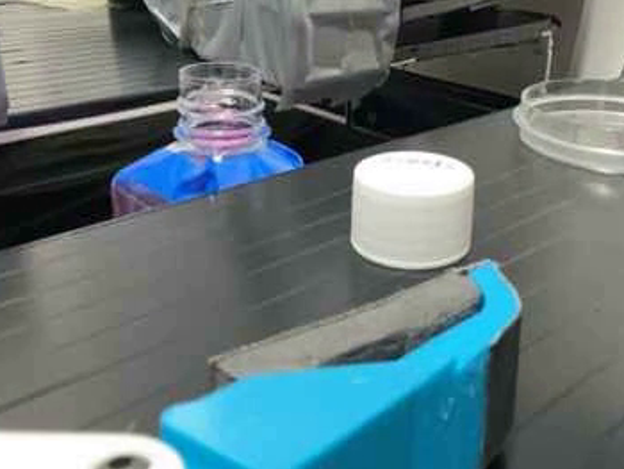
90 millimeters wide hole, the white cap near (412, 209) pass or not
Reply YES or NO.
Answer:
YES.
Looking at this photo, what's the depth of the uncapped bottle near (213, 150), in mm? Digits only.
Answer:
315
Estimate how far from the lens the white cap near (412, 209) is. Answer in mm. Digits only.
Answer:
234
